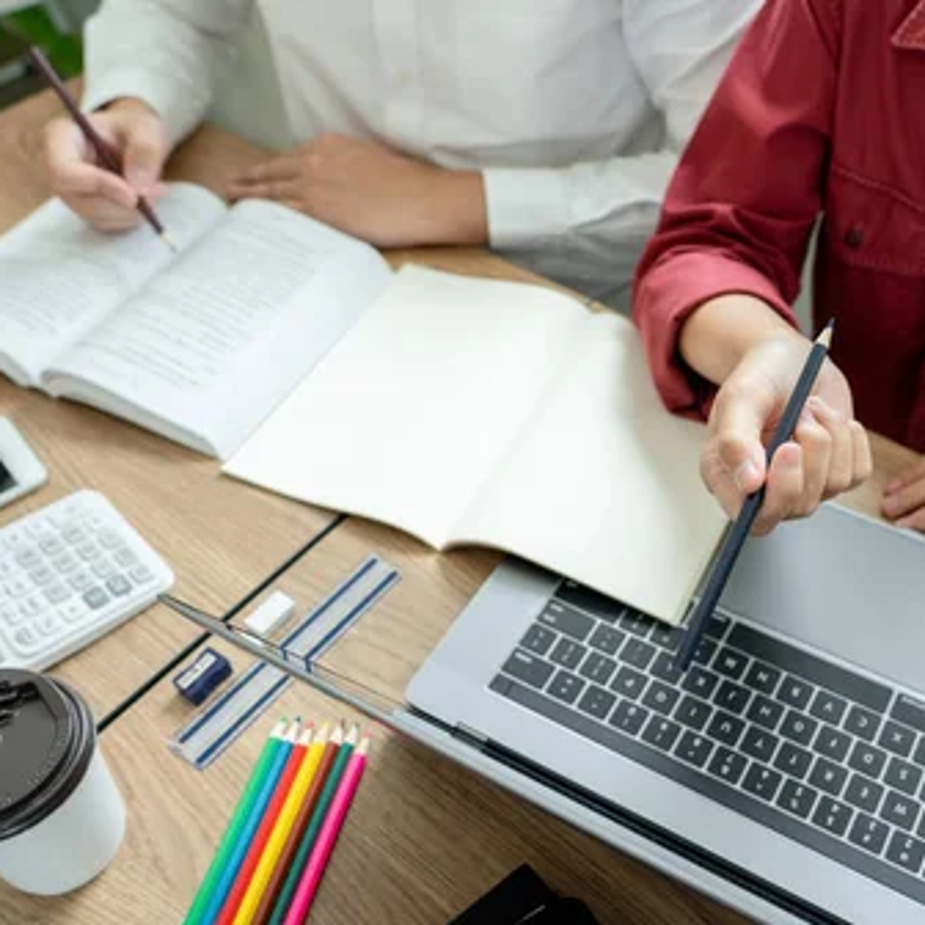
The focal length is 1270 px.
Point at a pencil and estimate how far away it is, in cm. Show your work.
Location: (750, 507)
Edge pixels: (681, 670), (832, 317)
Span in pixels = √((832 - 681)² + (670 - 317)²) = 384 px
Real span ≈ 15.5 cm
Depth = focal length · real span / span in pixels = 1270 · 15.5 / 384 = 51.3 cm
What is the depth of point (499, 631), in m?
0.590
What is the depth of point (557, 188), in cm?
83.1
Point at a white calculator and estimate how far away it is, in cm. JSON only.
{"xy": [9, 598], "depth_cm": 61.4}
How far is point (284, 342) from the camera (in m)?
0.723
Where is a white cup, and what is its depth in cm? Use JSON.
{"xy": [12, 780], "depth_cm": 48.0}
